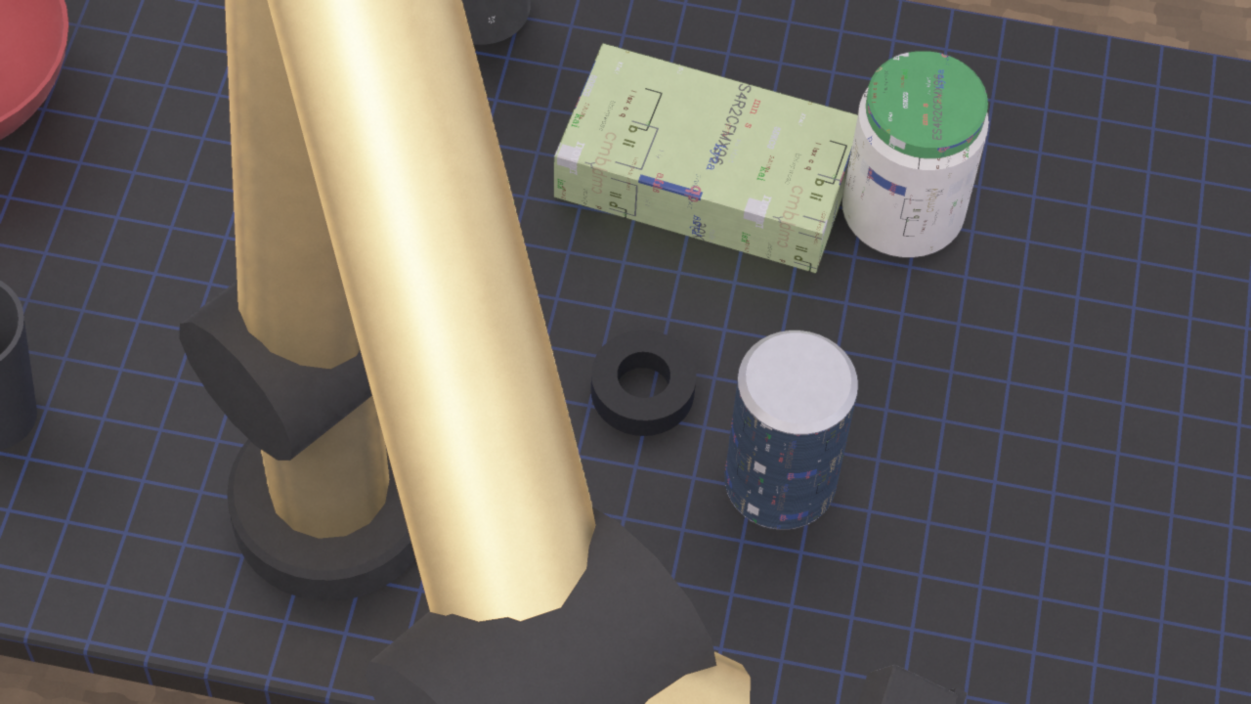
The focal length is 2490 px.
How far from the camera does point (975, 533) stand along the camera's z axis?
1458 millimetres

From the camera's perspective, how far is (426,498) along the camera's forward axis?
2.933 feet

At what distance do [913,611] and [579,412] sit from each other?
23.2cm

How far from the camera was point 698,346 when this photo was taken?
59.76 inches

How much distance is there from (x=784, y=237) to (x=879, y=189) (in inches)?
2.63

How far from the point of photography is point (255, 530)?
1.405 metres

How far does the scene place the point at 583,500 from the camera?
0.909 metres

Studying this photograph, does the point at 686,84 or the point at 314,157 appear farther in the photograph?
the point at 686,84

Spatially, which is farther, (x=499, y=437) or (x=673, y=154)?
(x=673, y=154)

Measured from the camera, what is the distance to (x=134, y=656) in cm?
140.1

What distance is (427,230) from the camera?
0.876 metres

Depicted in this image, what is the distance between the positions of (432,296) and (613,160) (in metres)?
0.665

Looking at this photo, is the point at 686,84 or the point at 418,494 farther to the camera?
the point at 686,84

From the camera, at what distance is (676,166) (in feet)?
5.024

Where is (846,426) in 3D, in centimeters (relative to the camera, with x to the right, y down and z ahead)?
(12.2, 4.1, 137.9)

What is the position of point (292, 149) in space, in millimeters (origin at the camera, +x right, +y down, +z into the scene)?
(-140, -85, 1048)

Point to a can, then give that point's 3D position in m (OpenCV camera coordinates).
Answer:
[789,428], at (0.089, 0.042, 1.353)

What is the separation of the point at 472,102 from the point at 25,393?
63.0 cm

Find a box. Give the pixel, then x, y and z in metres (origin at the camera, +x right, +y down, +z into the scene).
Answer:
[706,157], at (0.050, -0.120, 1.535)
